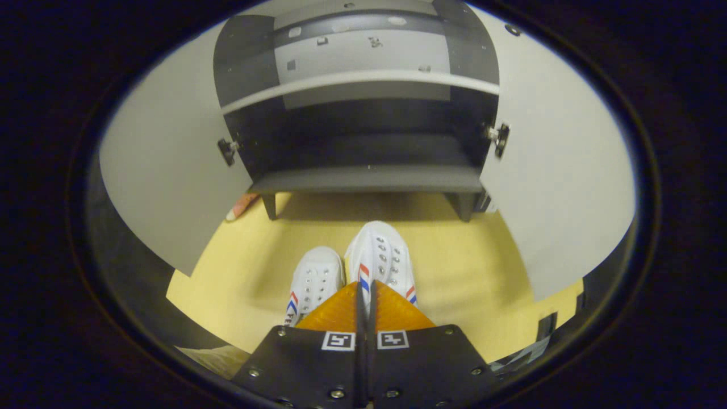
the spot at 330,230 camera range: 376 mm.
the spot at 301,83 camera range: 189 mm.
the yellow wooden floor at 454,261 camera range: 292 mm.
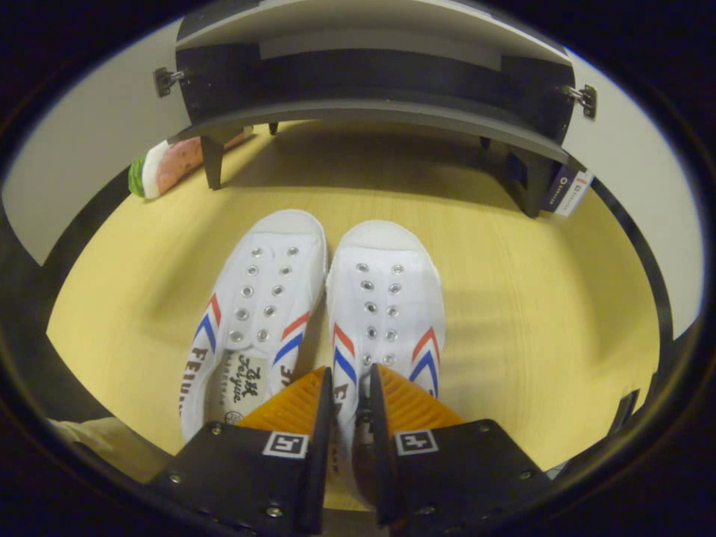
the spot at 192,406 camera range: 96 mm.
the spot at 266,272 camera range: 156 mm.
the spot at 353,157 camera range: 328 mm.
